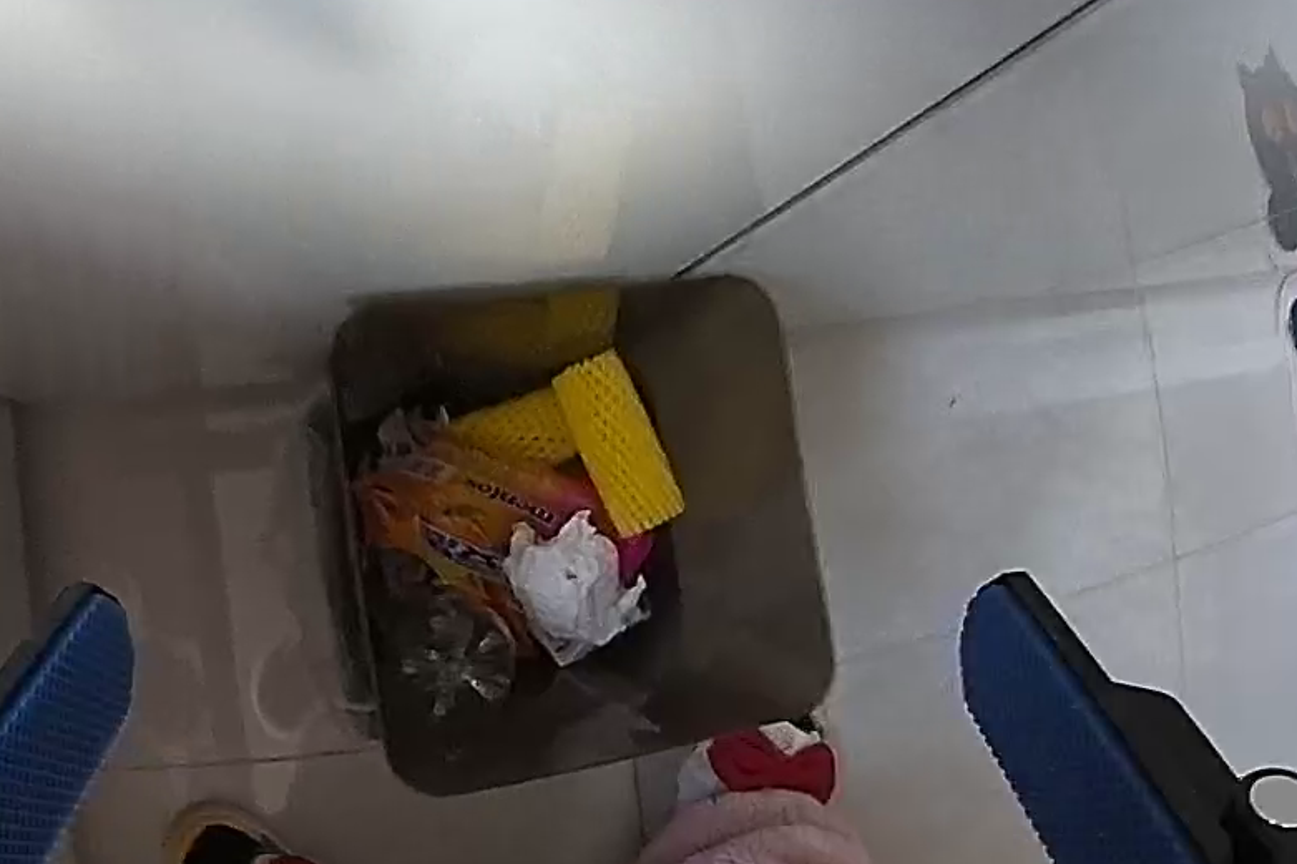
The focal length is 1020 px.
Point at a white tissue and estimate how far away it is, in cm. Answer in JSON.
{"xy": [565, 584], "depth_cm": 50.7}
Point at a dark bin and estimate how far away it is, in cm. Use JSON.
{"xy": [731, 652], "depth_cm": 47.0}
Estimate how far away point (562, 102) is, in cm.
23.1
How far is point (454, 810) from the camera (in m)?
0.688
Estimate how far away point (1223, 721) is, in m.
0.853
